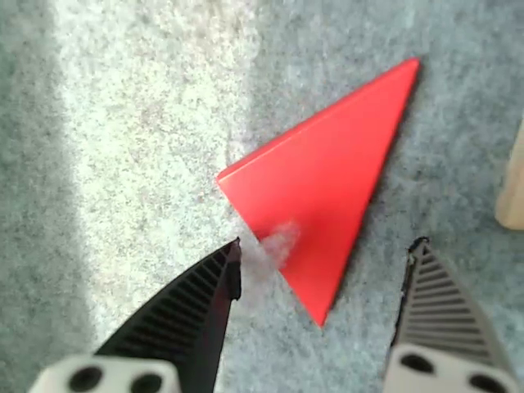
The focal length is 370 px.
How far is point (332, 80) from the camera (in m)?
0.112
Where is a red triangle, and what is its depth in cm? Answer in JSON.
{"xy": [327, 179], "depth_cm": 11.8}
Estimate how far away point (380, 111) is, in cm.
10.7
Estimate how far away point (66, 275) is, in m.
0.159
